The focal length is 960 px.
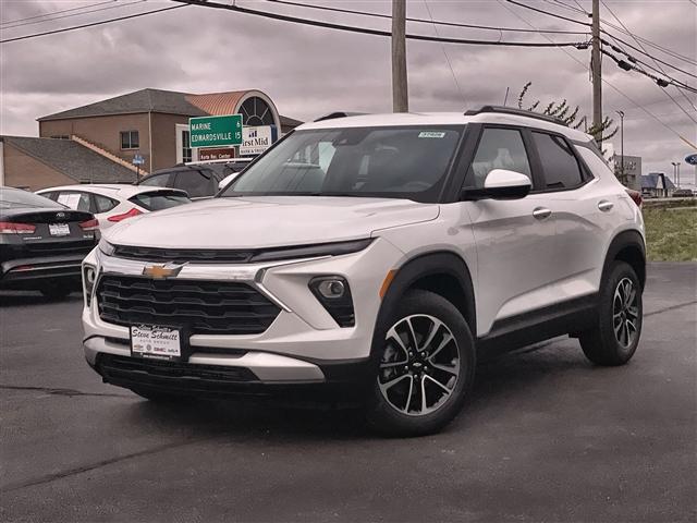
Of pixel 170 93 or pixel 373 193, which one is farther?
pixel 170 93

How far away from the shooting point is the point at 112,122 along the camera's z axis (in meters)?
69.1

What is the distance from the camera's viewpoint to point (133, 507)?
412 cm

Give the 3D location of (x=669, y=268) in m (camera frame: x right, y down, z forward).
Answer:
(5.35, 0.12, 16.08)

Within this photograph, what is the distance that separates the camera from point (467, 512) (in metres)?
4.00

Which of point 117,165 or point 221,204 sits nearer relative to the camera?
point 221,204

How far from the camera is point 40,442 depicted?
525 centimetres

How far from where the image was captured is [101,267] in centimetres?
528

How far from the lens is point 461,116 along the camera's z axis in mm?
6160

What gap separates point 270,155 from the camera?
677 centimetres

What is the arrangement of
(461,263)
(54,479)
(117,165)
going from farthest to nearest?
(117,165)
(461,263)
(54,479)

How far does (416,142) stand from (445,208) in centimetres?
74

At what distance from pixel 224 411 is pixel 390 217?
170 centimetres

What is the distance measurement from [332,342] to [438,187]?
4.40ft

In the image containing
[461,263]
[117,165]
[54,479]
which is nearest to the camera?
[54,479]

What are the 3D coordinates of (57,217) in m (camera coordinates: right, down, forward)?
(-3.56, -0.54, 11.78)

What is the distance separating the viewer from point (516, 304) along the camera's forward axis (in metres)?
5.95

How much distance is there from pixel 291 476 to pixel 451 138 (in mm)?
2446

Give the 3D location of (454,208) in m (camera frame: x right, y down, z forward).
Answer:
(0.61, -0.30, 5.50)

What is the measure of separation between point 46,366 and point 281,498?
4.02 m

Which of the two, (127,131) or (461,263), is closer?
(461,263)

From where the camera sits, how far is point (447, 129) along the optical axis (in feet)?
19.8

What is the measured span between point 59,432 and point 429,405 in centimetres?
211
